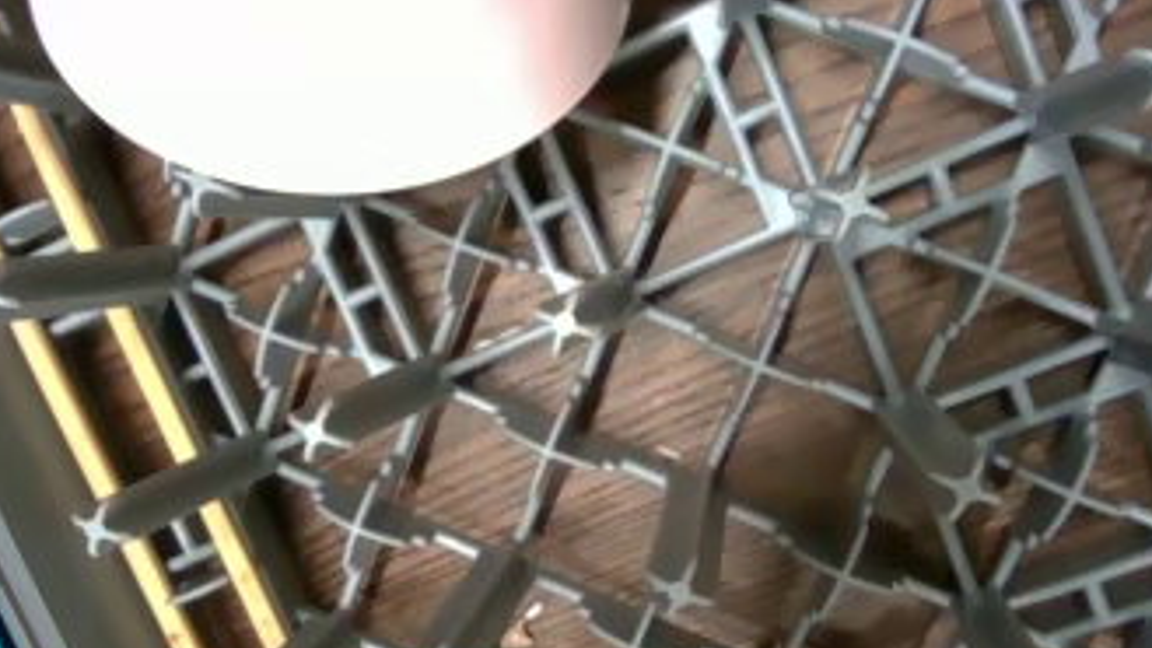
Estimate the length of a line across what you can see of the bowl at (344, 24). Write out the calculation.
Actual size ≈ 10.5 cm
Endpoints: (36, 24), (625, 24)
Size in pixels = 625 - 36 = 589 px
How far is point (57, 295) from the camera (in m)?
0.25
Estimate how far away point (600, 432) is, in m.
0.29
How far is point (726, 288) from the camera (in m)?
0.28
